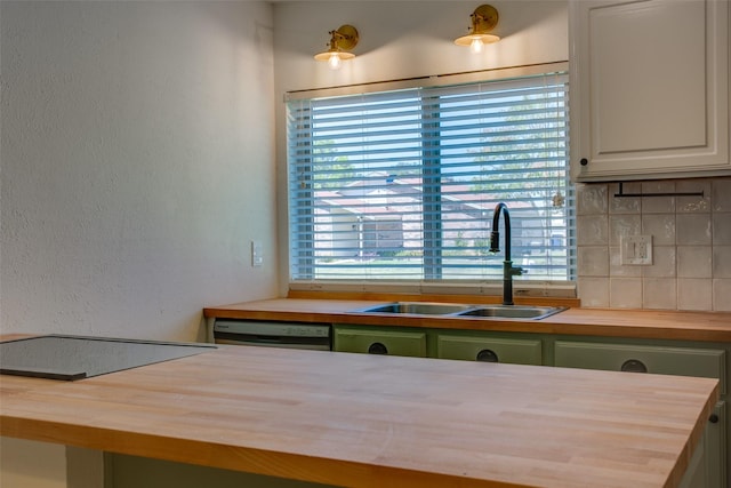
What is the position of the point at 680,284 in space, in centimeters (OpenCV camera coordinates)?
(132, 17, 283)

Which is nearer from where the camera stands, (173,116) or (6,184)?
(6,184)

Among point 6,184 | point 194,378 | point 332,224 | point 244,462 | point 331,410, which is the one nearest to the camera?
point 244,462

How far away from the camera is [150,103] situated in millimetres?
2830

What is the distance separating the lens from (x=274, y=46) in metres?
3.71

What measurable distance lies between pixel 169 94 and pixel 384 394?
81.9 inches

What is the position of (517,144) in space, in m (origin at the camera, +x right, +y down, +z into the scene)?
(0.72, -0.47, 3.18)

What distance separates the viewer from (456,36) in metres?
3.27

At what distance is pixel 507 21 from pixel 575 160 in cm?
84

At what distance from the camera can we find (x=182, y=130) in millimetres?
3016

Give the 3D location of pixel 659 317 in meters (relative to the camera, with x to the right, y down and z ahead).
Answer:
(1.13, 0.28, 2.58)

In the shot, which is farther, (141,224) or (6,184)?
(141,224)

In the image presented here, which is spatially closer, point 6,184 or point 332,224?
point 6,184

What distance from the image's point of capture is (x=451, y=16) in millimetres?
3273

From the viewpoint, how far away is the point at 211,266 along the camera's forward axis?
10.6ft

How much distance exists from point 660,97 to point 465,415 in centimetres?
190

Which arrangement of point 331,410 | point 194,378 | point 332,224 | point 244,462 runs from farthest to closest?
point 332,224, point 194,378, point 331,410, point 244,462

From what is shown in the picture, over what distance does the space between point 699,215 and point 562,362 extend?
93 centimetres

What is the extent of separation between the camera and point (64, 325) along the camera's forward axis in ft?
7.91

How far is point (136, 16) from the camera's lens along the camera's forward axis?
276cm

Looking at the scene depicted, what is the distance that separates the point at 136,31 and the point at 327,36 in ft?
3.69

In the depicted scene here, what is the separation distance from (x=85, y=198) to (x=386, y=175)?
1.53m

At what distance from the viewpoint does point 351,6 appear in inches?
138
